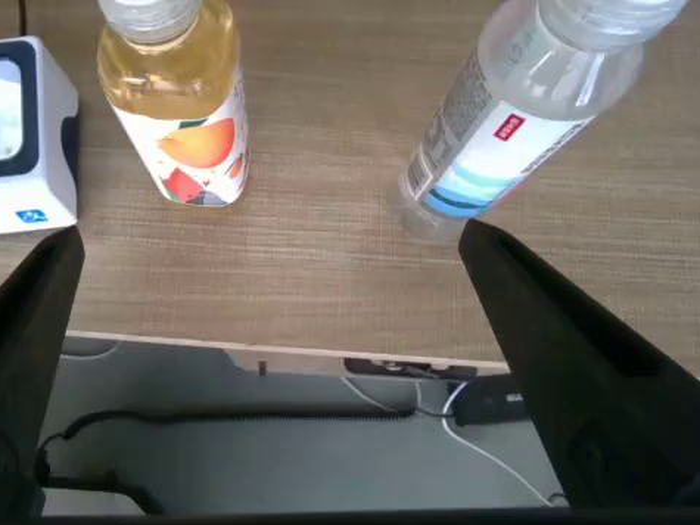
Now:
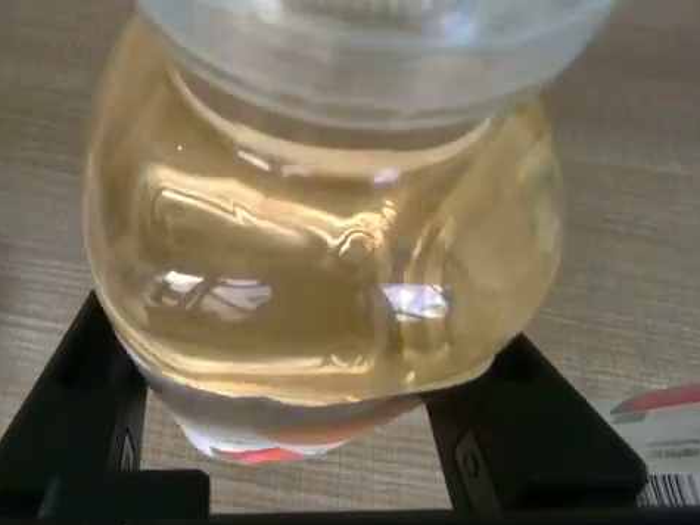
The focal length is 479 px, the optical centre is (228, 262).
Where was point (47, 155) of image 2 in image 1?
hidden
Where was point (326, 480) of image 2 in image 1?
[286, 211]
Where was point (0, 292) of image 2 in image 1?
[105, 138]
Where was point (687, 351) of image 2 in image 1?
hidden
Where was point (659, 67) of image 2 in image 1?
out of view
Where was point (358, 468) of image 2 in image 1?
[304, 204]
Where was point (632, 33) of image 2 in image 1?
out of view
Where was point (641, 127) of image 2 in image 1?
out of view
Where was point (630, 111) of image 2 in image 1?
out of view
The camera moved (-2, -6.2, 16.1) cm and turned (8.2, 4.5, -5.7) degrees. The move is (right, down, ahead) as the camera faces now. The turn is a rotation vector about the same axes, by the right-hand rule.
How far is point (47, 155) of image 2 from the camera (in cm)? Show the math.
In image 1: hidden, so can't triangulate
Depth ≈ 21.6 cm
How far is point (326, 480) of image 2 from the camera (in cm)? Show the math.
In image 1: (286, 211)
Lens distortion: small
Without the rotation = (286, 211) rotated by (-8.2, -4.5, 5.7) degrees = (249, 284)
Shift in y = 284 − 480 = -196 px
Pixels from centre = 284 − 262 = 22 px
Depth = (focal length × move down − pixels from centre × move ahead) ÷ shift = (479 × (-6.2) − 22 × 16.1) ÷ (-196) = (-2969.8 − 354.2) ÷ (-196) = -3324 ÷ (-196) = 17.0 cm
